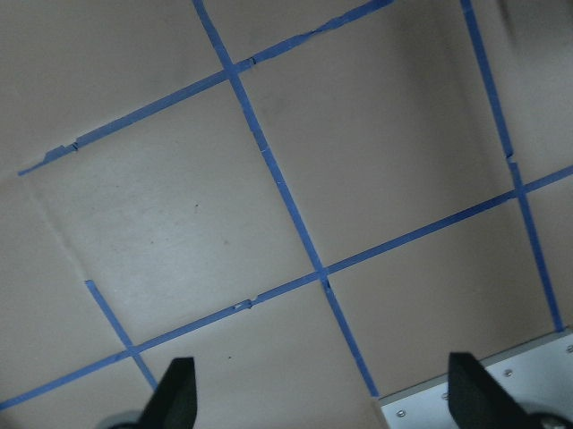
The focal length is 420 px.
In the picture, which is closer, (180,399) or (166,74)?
(180,399)

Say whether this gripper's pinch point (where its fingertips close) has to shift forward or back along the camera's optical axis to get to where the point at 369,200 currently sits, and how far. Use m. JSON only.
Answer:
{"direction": "forward", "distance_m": 0.299}

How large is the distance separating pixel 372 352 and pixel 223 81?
0.361m

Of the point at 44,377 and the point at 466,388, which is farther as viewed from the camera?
the point at 44,377

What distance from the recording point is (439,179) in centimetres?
45.4

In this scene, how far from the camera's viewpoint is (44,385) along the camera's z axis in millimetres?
514

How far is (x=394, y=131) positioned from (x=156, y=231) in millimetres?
281

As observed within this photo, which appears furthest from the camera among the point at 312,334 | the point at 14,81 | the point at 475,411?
the point at 312,334

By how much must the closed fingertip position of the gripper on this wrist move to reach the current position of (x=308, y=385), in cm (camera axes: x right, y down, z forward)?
(1.3, 15.8, 36.3)

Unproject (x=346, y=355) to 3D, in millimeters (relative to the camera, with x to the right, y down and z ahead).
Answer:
(71, 174, 513)

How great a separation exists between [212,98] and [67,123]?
15.2cm

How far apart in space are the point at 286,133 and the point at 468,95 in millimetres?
193

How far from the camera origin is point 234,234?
466 millimetres

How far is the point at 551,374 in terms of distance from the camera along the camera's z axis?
1.707 feet

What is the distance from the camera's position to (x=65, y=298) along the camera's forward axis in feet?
1.582

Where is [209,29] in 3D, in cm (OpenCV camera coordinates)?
(-7.8, -18.2, 40.7)

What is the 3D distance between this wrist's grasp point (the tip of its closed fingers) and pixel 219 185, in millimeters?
315

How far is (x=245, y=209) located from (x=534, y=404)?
0.449m

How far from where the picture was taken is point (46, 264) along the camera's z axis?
0.471 metres

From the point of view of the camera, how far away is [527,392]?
528mm

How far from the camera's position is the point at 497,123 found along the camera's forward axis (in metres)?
0.439

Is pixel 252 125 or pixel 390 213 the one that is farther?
pixel 390 213

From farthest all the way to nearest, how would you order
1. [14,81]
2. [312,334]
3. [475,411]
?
[312,334] → [14,81] → [475,411]

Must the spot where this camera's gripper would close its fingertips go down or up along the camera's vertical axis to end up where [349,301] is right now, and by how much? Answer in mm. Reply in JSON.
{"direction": "down", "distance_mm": 46}

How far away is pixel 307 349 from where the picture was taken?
20.04 inches

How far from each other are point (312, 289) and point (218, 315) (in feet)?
0.377

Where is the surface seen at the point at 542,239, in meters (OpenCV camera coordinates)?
(0.291, 0.029, 0.476)
